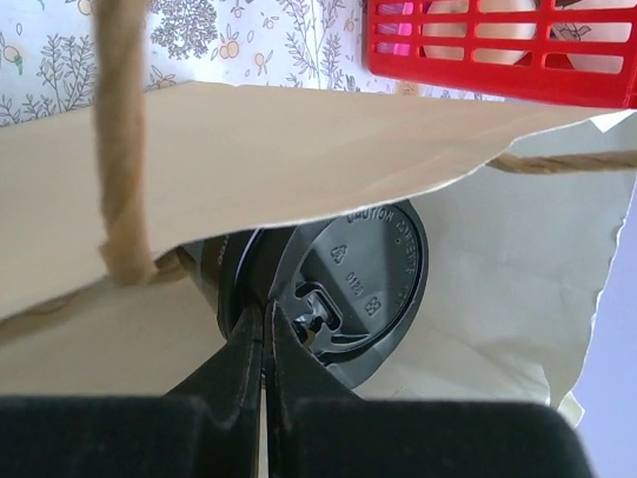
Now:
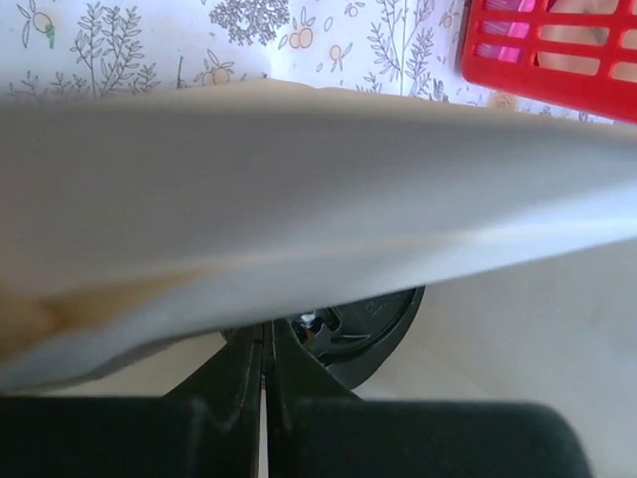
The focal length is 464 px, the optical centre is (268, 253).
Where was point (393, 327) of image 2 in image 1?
moved
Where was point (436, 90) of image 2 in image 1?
[349, 83]
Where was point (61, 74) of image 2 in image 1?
[31, 96]
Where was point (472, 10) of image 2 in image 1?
[369, 15]
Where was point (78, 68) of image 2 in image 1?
[44, 90]
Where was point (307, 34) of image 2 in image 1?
[234, 46]
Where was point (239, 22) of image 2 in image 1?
[176, 41]
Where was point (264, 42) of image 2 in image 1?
[198, 56]
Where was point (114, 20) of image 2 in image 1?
[71, 47]
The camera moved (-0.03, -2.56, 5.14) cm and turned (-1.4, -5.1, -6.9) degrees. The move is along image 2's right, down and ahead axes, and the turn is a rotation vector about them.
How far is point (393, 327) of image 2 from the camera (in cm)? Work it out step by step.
In image 1: it moved, so can't triangulate
Estimated depth ≈ 18.2 cm
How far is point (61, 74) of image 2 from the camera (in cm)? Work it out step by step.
In image 1: (31, 96)
Lens distortion: small
Without the rotation = (31, 96) rotated by (1.4, 5.1, 6.9) degrees = (99, 65)
Shift in x = 99 - 61 = 38 px
Pixels from centre = 99 - 268 = -169 px
Depth = (focal length · move right - pixels from centre · move ahead) / shift = (464 · (-0.03) - (-169) · 5.14) / 38 = (-13.92 - (-868.66)) / 38 = 854.74 / 38 = 22.5 cm
